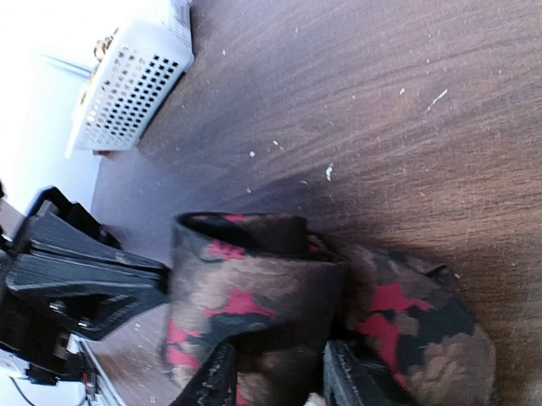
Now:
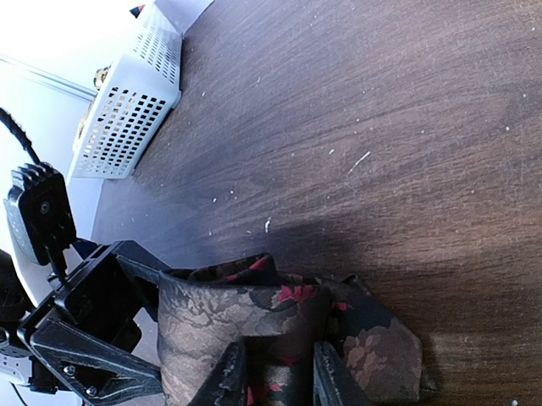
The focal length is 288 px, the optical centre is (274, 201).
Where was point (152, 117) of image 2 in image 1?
[162, 81]
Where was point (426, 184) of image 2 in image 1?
[513, 120]
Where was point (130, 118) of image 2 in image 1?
[139, 82]
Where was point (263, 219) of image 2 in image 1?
[323, 166]
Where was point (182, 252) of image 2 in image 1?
hidden
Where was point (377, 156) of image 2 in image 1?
[456, 93]
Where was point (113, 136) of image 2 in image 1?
[120, 102]
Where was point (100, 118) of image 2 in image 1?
[107, 81]
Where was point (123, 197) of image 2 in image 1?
[127, 170]
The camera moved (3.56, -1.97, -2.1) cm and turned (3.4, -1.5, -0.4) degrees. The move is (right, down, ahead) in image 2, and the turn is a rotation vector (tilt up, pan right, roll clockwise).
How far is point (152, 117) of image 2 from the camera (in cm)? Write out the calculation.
Match in image 1: (162, 81)
Lens distortion: too large to triangulate
Depth ≈ 36.0 cm
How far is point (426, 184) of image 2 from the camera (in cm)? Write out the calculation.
Match in image 1: (513, 120)
Lens distortion: too large to triangulate
Depth ≈ 10.2 cm
